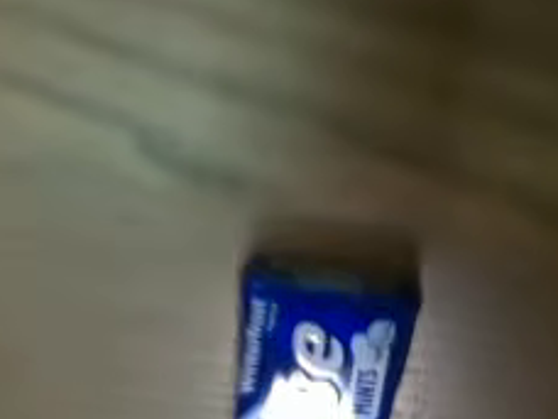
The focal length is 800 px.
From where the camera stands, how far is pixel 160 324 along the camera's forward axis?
0.19 m

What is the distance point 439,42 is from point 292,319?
0.07 meters

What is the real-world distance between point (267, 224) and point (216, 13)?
0.156 feet

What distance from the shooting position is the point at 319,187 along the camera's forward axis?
0.18 metres

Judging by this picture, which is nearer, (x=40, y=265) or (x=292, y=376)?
(x=292, y=376)

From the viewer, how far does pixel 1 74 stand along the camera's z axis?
7.36 inches

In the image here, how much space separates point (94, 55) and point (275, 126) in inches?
1.68

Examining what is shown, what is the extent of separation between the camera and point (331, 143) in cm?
18.2

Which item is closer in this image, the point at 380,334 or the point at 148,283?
the point at 380,334

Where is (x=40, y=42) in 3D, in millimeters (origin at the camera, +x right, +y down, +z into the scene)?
(-52, -36, 185)

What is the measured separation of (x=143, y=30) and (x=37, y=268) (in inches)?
2.37

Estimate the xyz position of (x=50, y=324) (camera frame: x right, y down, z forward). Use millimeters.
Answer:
(-54, 28, 195)

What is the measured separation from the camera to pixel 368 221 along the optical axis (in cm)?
18.4

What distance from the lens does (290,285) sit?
16.7cm

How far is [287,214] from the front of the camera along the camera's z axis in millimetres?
185

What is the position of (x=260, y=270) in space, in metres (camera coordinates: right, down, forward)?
(-0.004, 0.015, 0.187)

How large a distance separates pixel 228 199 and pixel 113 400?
0.189 ft

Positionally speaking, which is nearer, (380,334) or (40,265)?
(380,334)

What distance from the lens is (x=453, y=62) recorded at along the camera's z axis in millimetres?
177

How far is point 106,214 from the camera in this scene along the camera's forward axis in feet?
0.62

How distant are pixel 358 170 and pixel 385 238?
17mm
